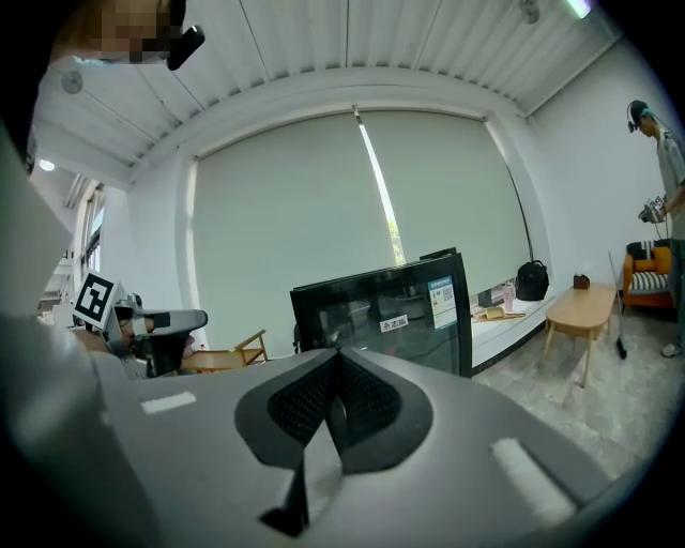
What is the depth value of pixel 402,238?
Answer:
129cm
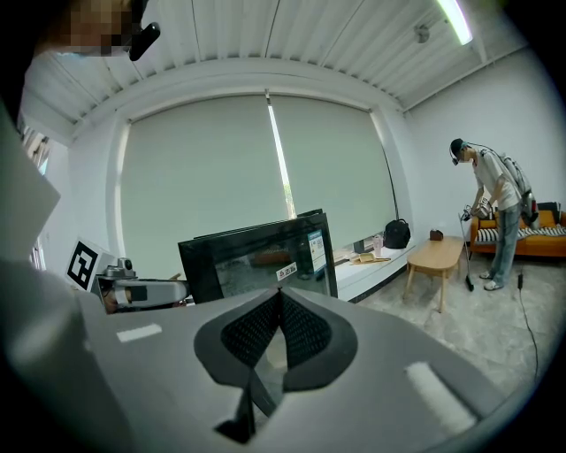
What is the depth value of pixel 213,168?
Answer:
120cm
